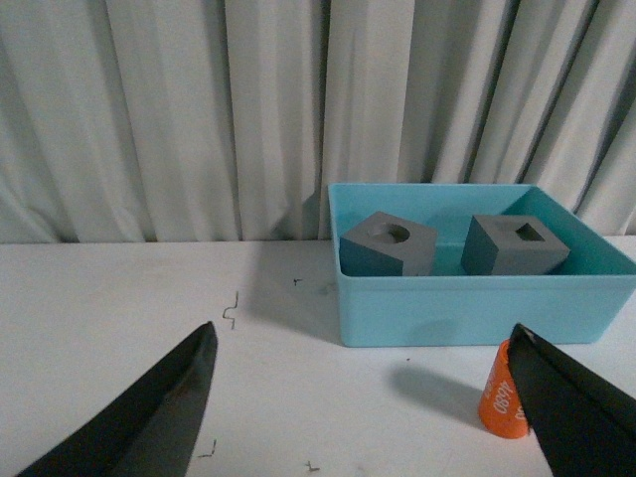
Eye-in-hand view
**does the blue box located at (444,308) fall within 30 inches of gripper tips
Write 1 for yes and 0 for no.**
1

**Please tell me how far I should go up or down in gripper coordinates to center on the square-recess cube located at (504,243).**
down 6.7 inches

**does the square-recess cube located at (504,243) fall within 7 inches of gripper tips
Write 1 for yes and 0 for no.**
0

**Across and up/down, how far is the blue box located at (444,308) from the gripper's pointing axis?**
right 4.8 inches, down 7.6 inches

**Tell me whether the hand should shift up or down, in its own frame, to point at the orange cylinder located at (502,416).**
down

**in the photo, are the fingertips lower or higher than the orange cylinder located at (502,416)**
higher

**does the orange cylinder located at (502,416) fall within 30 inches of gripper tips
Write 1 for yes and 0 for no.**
1

